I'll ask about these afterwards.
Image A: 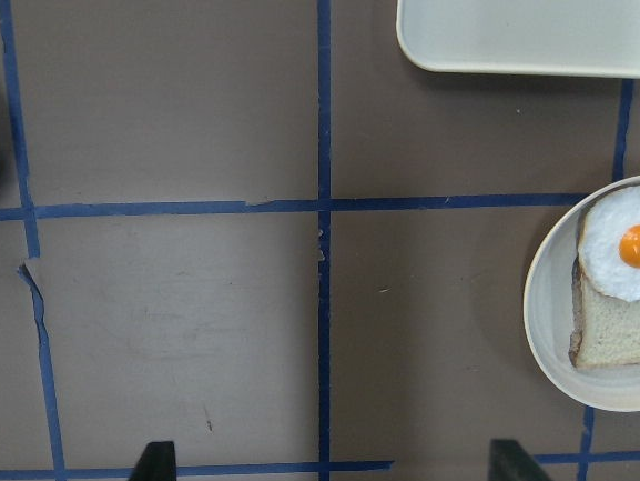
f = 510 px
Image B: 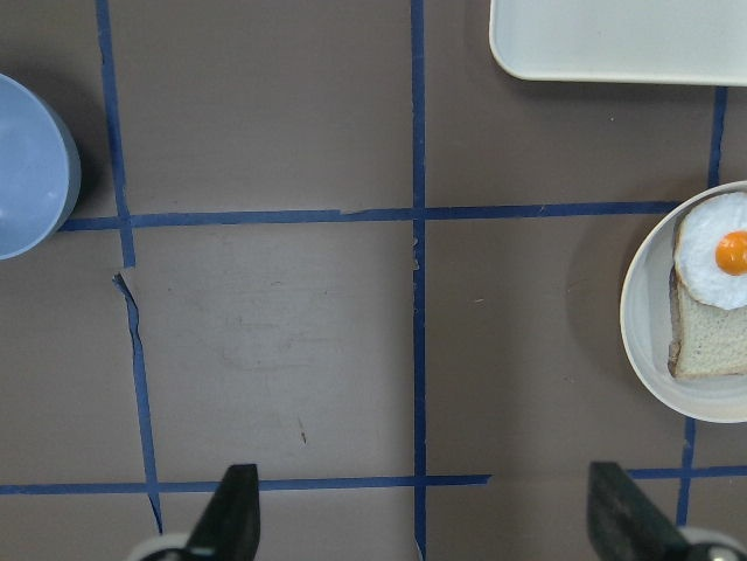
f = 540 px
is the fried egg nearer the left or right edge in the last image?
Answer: right
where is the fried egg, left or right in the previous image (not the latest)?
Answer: right
